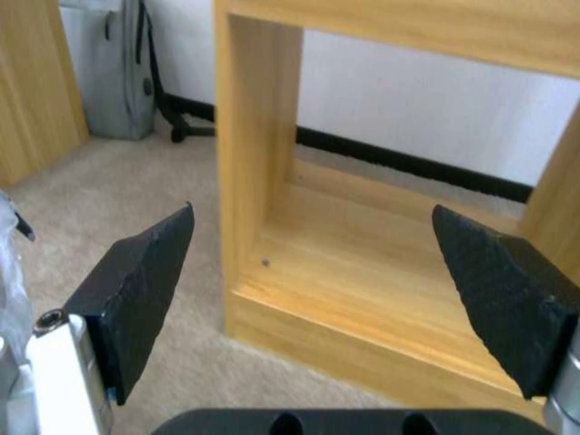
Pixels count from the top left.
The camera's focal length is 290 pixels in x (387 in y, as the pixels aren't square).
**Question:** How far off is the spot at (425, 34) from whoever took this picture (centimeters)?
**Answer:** roughly 26.2 cm

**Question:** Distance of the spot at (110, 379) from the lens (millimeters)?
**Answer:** roughly 73 mm

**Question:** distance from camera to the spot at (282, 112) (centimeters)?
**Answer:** roughly 58.7 cm

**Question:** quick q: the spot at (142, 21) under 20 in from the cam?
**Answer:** nope

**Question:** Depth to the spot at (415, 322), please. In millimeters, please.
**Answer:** roughly 473 mm

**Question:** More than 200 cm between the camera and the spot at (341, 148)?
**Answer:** nope

